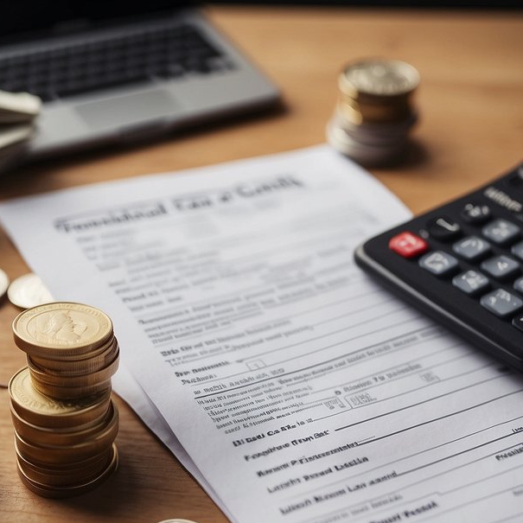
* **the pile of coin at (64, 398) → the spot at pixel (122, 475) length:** 3 centimeters
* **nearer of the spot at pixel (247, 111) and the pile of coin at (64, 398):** The pile of coin at (64, 398)
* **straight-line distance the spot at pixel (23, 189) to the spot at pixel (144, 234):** 5 centimeters
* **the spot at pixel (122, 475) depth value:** 34 centimeters
